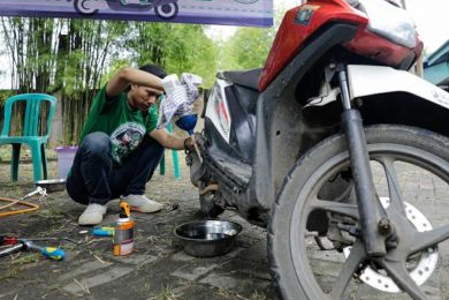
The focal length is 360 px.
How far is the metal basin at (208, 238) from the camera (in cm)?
193.8
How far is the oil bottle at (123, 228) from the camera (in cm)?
180.2
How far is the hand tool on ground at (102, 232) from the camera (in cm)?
210.9
